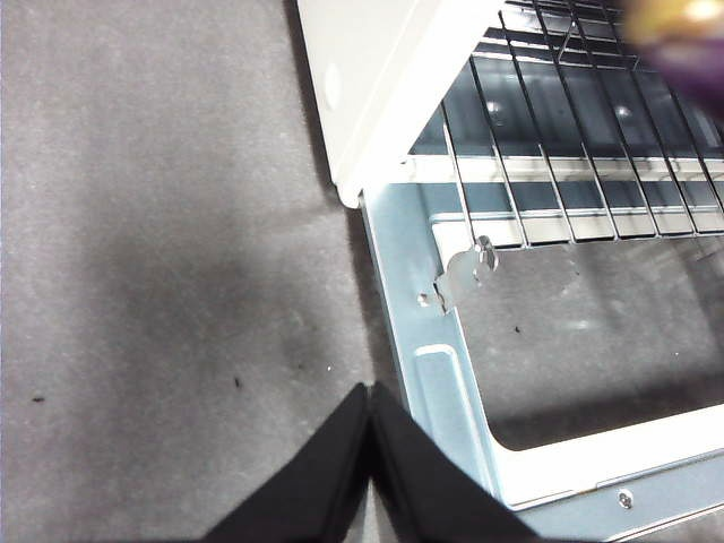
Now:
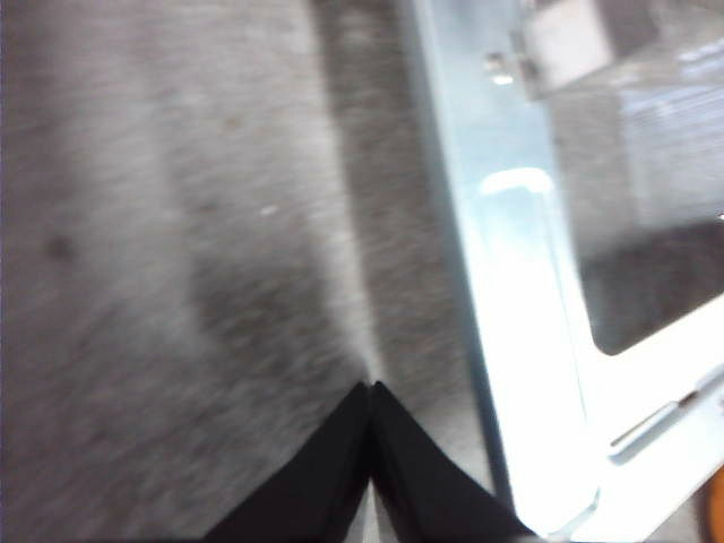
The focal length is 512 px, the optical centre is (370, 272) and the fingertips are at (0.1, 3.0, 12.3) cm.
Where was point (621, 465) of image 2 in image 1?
[522, 516]
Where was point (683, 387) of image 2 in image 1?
[580, 483]
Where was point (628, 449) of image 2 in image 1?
[528, 509]
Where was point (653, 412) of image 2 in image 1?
[552, 493]
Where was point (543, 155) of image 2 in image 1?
[451, 338]
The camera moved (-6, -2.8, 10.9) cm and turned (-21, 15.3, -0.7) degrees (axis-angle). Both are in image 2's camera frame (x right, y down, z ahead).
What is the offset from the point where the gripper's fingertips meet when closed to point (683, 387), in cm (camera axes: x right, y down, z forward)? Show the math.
In image 1: (580, 483)
Lens distortion: small
With the camera's turn undone = (580, 483) rotated by (21, -15.3, 0.7) degrees = (421, 278)
Parallax in x = 421 − 683 = -262 px
Pixels from centre = 421 − 370 = 51 px
Depth = (focal length × move right − pixels from centre × move ahead) ÷ parallax = (512 × (-6) − 51 × 10.9) ÷ (-262) = (-3072 − 555.9) ÷ (-262) = -3627.9 ÷ (-262) = 13.8 cm
Right of the camera = (x − centre x) × depth ÷ focal length = (683 − 370) × 13.8 ÷ 512 = 8.4 cm
Down from the camera = (y − centre y) × depth ÷ focal length = (387 − 272) × 13.8 ÷ 512 = 3.1 cm
Offset = (right, down, depth) − fingertips = (8.4, 3.1, 13.8) − (0.1, 3.0, 12.3) = (8.3, 0.1, 1.5) cm
Between the fingers? no
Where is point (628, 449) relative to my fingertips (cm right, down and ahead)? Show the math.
In image 1: (528, 509)
Lens distortion: small
With the camera's turn undone = (528, 509) rotated by (21, -15.3, 0.7) degrees = (376, 301)
Parallax in x = 376 − 628 = -252 px
Pixels from centre = 376 − 370 = 6 px
Depth = (focal length × move right − pixels from centre × move ahead) ÷ parallax = (512 × (-6) − 6 × 10.9) ÷ (-252) = (-3072 − 65.4) ÷ (-252) = -3137.4 ÷ (-252) = 12.5 cm
Right of the camera = (x − centre x) × depth ÷ focal length = (628 − 370) × 12.5 ÷ 512 = 6.3 cm
Down from the camera = (y − centre y) × depth ÷ focal length = (449 − 272) × 12.5 ÷ 512 = 4.3 cm
Offset = (right, down, depth) − fingertips = (6.3, 4.3, 12.5) − (0.1, 3.0, 12.3) = (6.2, 1.3, 0.2) cm
Between the fingers? no
